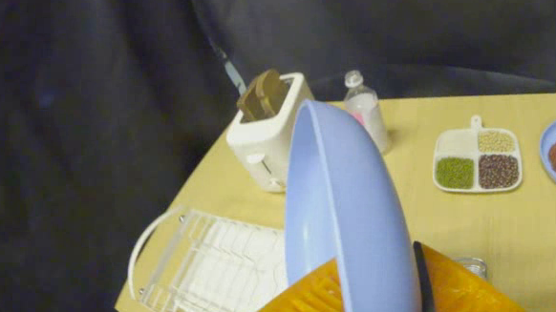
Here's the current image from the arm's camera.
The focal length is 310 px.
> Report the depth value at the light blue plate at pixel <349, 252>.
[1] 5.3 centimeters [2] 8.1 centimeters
[2] 8.1 centimeters
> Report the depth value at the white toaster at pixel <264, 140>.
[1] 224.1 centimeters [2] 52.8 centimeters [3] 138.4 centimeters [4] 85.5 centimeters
[2] 52.8 centimeters
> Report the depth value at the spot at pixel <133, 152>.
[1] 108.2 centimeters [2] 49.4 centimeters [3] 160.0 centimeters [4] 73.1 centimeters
[4] 73.1 centimeters
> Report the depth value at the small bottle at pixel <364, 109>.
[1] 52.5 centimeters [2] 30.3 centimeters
[1] 52.5 centimeters
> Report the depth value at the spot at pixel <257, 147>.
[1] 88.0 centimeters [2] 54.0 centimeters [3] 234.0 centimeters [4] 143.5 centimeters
[2] 54.0 centimeters
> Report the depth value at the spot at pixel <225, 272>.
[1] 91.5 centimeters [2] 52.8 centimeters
[2] 52.8 centimeters
